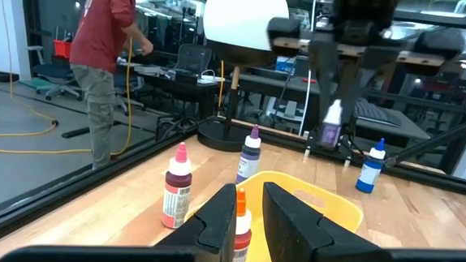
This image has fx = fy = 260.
Question: How far should I advance the hand so its fingertips are level with the bottle at (334, 122)?
Answer: 17.0 centimetres

Question: Would the gripper have to move left or right to meet the bottle at (334, 122)?
Answer: right

